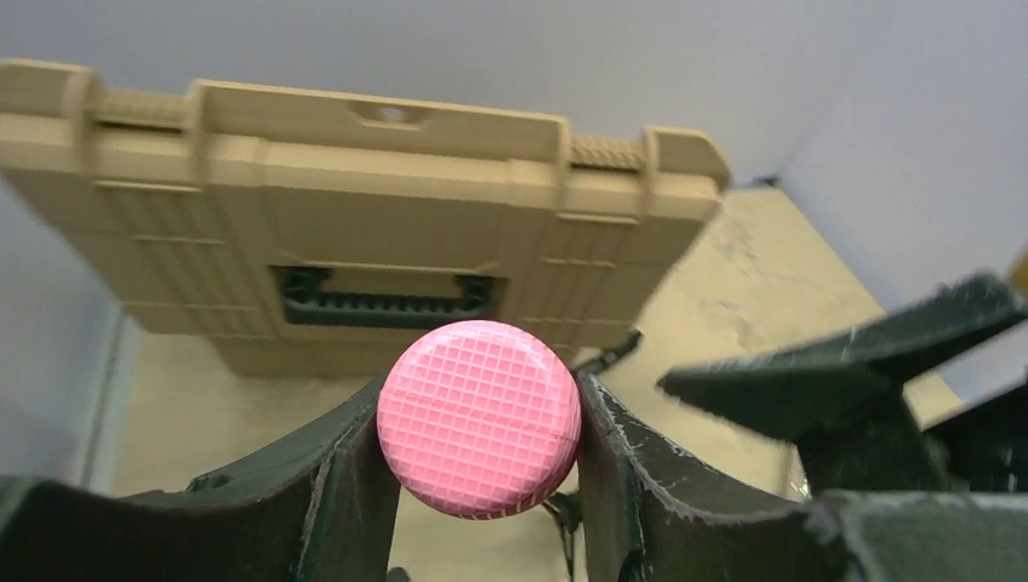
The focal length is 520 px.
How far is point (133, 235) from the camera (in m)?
0.32
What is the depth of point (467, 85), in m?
0.73
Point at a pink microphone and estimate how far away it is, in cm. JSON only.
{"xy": [480, 409], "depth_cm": 9.5}
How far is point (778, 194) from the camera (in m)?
1.04
